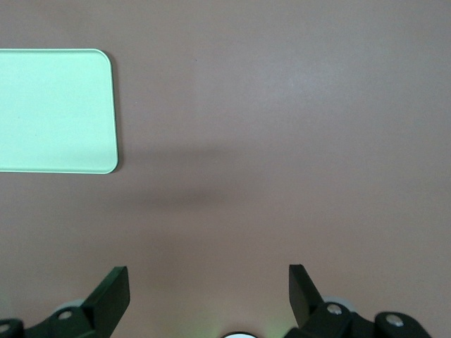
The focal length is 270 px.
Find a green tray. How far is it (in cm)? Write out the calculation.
Position in the image: (58, 126)
Opposite edges: (58, 49), (58, 172)
Apparent span = 172 - 49 = 123 px
True span ≈ 26.8 cm
Distance from the camera = focal length · true span / apparent span = 270 · 26.8 / 123 = 58.8 cm
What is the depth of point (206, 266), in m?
0.662
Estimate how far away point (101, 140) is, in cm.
60.6
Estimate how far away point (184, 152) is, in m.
0.603
